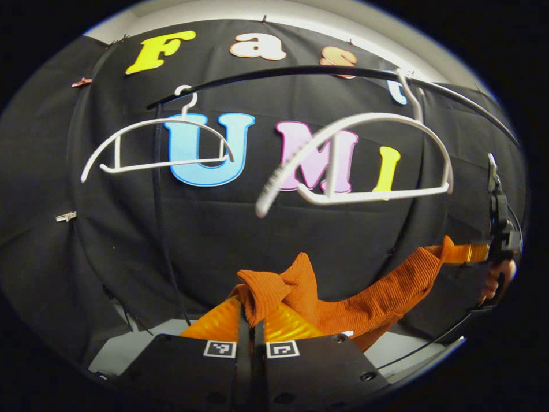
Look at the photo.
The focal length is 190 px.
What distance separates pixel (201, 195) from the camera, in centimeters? The depth is 63.2 cm.
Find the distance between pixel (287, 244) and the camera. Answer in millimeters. That's 758 mm.
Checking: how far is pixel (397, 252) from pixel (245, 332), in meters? Roughly 1.254 m in a straight line.
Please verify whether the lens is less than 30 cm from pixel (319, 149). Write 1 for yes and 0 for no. 0
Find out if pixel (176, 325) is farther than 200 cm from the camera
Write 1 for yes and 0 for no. 0
